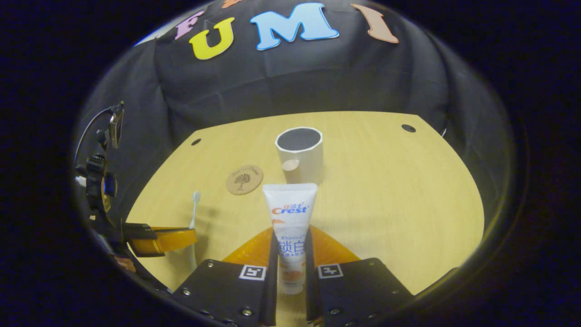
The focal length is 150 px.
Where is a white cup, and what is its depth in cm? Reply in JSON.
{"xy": [299, 141], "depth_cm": 26.6}
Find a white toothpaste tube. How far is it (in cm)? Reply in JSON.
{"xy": [289, 196], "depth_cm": 11.6}
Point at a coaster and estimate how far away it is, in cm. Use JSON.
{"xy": [245, 178], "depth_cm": 31.1}
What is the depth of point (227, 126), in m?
0.608
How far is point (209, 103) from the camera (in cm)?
62.2
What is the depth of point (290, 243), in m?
0.115
